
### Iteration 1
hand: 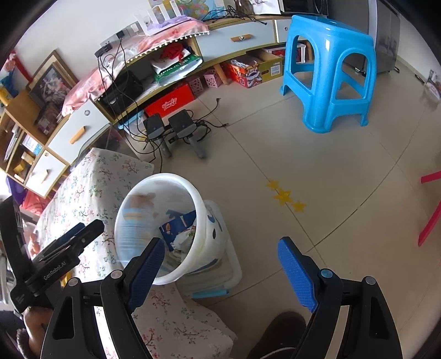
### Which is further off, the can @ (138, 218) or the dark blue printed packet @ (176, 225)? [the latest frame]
The dark blue printed packet.

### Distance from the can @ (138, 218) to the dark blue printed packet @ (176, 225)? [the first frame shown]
0.098 m.


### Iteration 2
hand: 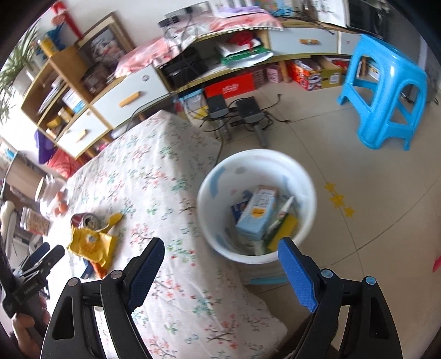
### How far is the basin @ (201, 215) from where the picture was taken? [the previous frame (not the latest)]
0.234 m.

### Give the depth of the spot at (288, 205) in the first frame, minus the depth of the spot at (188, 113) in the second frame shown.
-0.321 m.


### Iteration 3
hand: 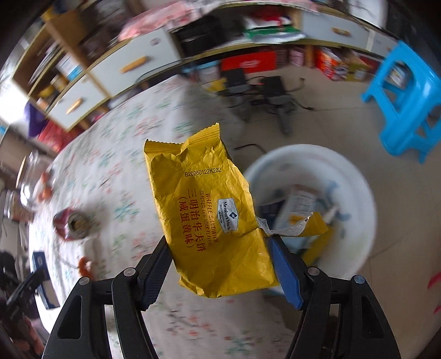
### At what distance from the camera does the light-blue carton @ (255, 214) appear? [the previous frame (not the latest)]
0.328 m.

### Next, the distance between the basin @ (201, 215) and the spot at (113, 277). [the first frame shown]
0.172 m.


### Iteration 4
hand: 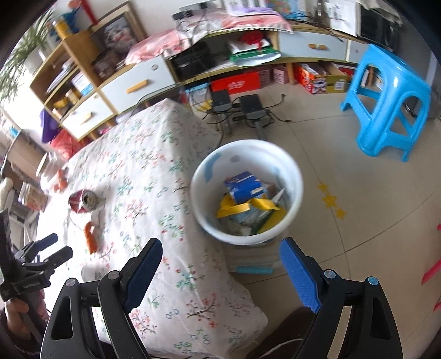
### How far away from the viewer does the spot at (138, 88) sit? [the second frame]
0.609 m.

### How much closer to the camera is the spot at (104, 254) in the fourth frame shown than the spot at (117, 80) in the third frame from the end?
0.289 m.

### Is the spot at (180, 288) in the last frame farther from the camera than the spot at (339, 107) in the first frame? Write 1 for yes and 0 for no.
0

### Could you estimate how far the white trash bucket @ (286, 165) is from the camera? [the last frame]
0.279 m.

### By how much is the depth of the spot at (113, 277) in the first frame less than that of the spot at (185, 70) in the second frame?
0.553 m.

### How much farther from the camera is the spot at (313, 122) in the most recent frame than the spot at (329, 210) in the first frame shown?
0.197 m.

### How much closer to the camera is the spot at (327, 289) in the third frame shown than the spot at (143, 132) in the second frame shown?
0.336 m.

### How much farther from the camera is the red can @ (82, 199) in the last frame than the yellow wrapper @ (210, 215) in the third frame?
0.181 m.

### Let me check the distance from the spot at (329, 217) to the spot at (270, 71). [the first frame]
0.837 m.

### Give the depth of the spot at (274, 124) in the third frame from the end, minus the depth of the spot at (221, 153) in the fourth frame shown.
0.378 m.

